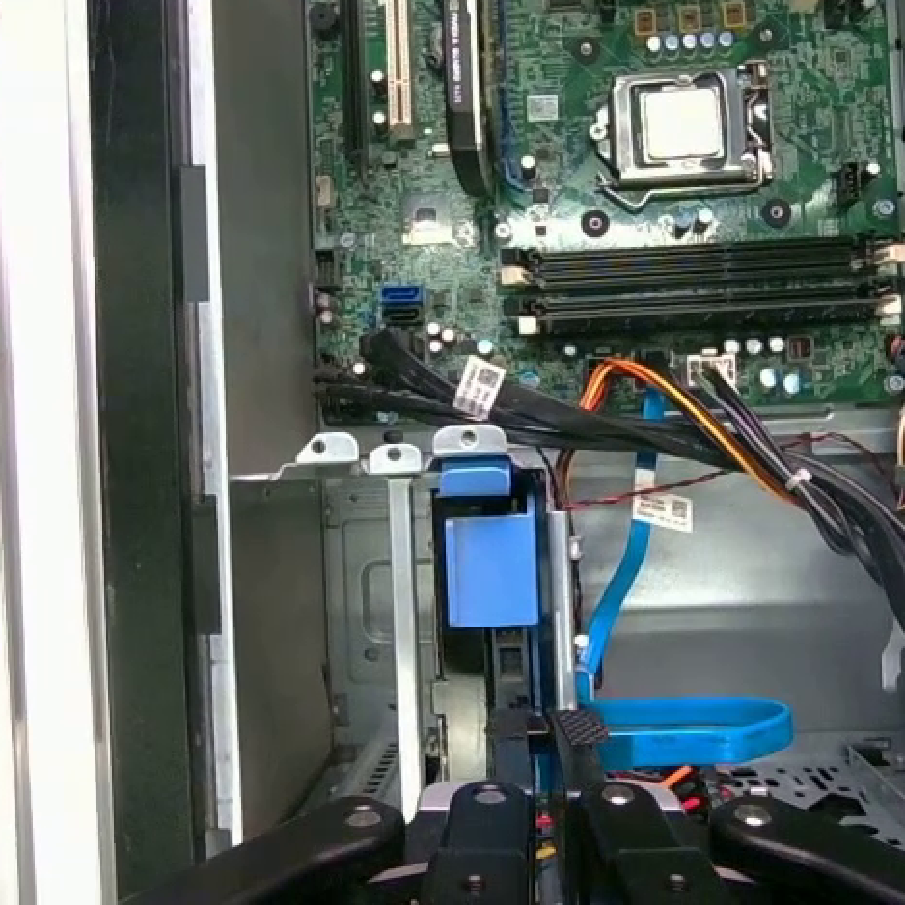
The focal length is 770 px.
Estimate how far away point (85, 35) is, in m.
0.174
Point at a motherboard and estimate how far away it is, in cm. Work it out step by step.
Pixel: (575, 172)
Opposite edges: (315, 192), (898, 192)
Span in pixels = 898 − 315 = 583 px
Real span ≈ 24.5 cm
Depth = focal length × real span / span in pixels = 770 × 24.5 / 583 = 32.4 cm
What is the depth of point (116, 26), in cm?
17.3
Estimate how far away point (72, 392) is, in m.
0.359
